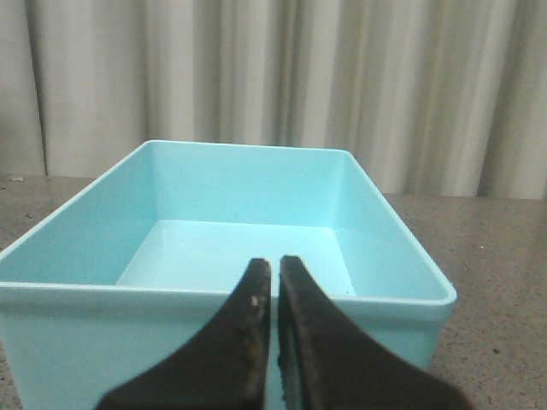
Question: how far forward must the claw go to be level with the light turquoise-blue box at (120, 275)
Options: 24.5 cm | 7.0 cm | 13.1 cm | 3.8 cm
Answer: 24.5 cm

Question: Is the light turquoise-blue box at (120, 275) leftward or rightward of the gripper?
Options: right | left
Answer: left

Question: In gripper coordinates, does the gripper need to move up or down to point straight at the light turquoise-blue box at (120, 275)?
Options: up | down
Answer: down

